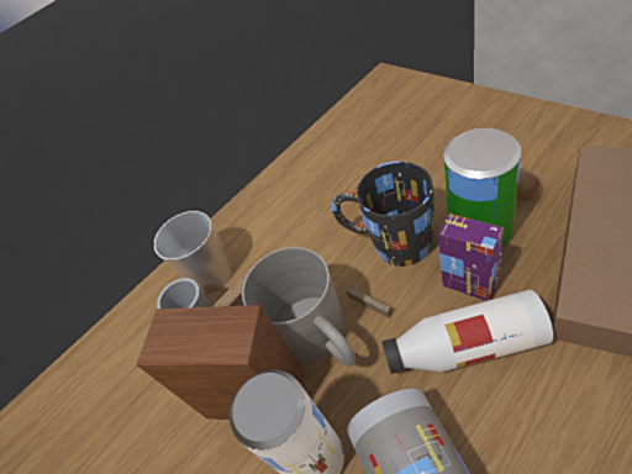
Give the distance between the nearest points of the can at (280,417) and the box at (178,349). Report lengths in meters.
0.01

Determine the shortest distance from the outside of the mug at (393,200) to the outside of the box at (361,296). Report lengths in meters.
0.05

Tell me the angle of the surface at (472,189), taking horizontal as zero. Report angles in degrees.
90

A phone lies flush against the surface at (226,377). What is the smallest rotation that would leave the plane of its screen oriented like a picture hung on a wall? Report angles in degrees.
0

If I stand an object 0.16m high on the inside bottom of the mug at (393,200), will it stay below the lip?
no

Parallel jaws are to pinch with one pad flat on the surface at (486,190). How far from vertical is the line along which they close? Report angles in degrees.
90

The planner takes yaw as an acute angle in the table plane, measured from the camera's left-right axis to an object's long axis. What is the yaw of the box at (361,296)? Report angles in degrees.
38

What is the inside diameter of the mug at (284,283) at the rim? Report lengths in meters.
0.08

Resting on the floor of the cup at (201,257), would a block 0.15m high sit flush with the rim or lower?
no

